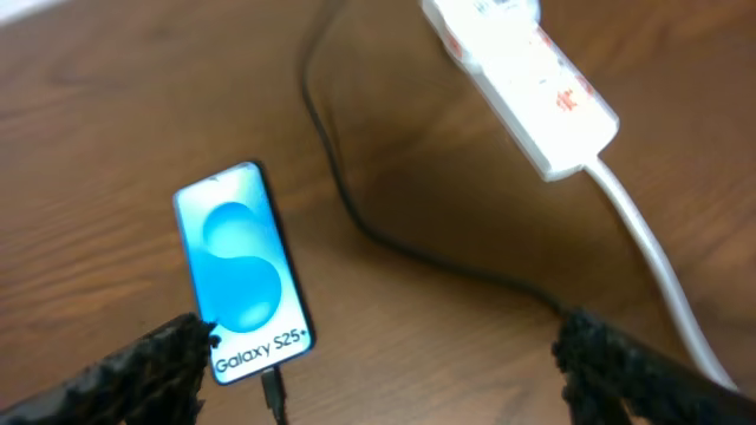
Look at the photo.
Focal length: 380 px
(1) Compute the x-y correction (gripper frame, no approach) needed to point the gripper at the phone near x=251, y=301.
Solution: 91 mm to the left, then 104 mm down
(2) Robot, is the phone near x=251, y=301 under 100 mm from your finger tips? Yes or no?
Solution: No
